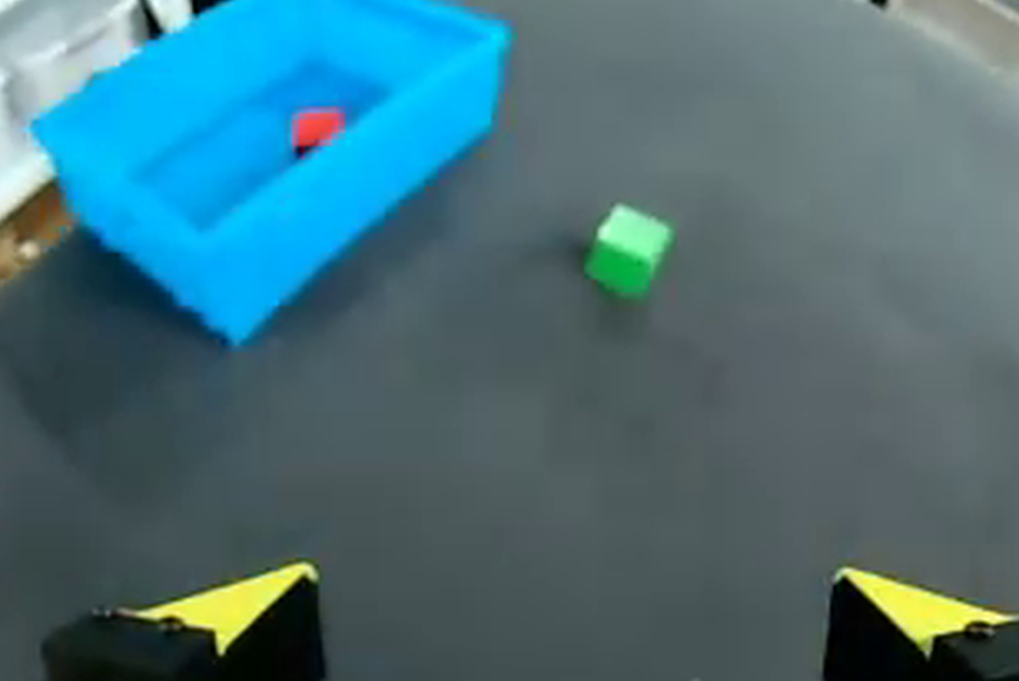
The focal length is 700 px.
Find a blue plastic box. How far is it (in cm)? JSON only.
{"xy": [170, 154], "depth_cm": 36.7}
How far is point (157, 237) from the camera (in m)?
0.25
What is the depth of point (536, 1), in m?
0.56
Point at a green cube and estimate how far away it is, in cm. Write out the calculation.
Location: (628, 254)
Endpoints: (611, 290), (644, 214)
Apparent size = sqrt((644 - 611)^2 + (290 - 214)^2) = 83 px
True size ≈ 4.2 cm
Depth = focal length * true size / apparent size = 700 * 4.2 / 83 = 35.4 cm
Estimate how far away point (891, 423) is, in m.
0.33
